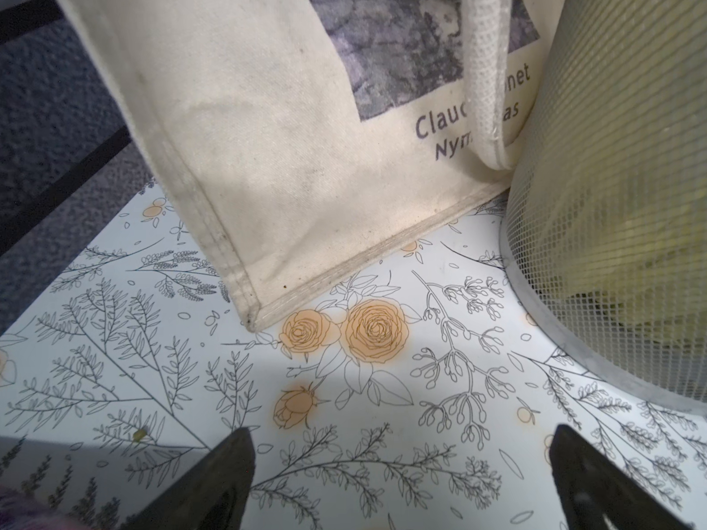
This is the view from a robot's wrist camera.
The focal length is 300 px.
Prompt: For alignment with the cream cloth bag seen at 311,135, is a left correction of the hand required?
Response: yes

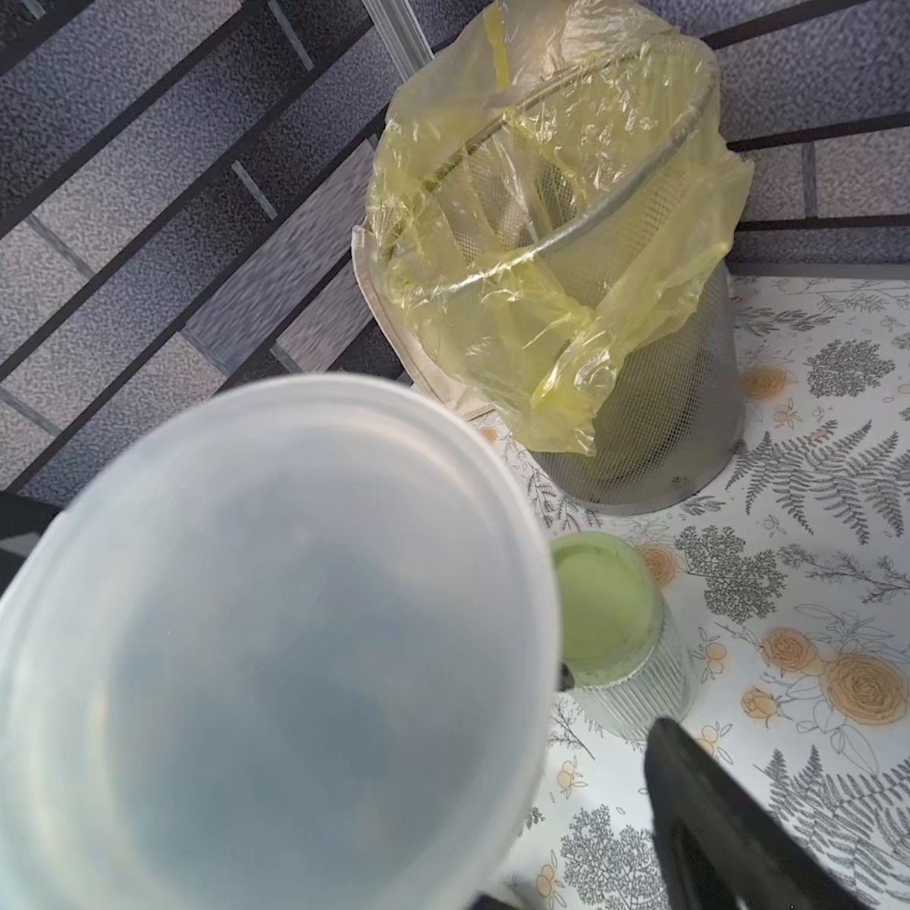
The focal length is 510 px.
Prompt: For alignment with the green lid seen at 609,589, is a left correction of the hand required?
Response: no

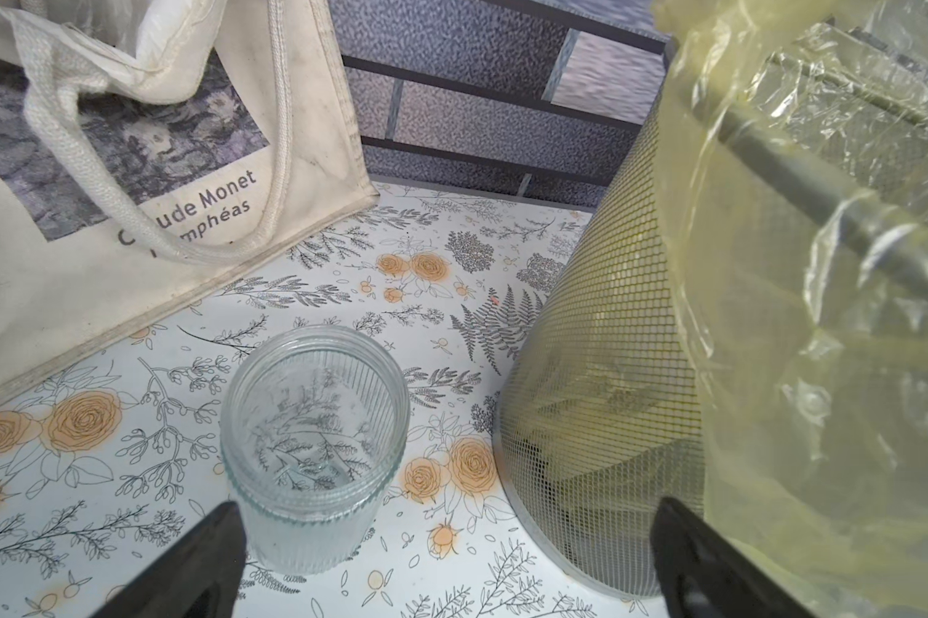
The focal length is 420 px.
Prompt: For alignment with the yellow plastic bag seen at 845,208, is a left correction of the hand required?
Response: no

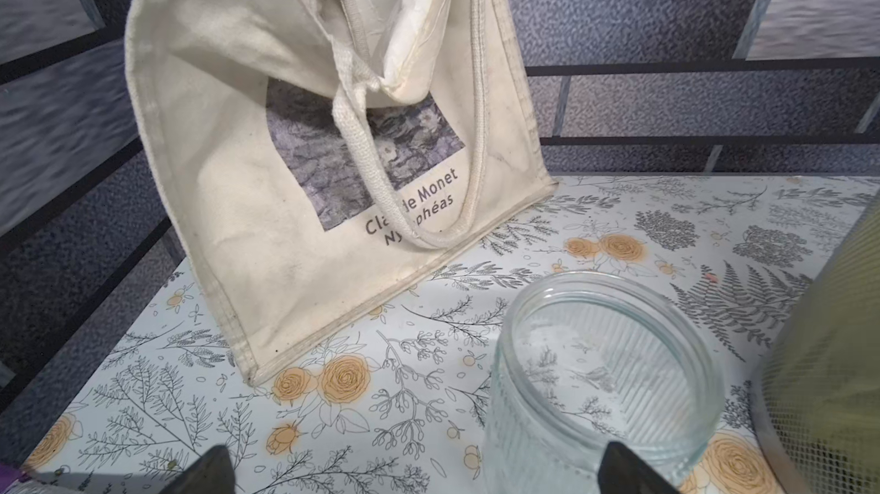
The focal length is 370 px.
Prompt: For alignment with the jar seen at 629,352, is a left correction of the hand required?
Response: no

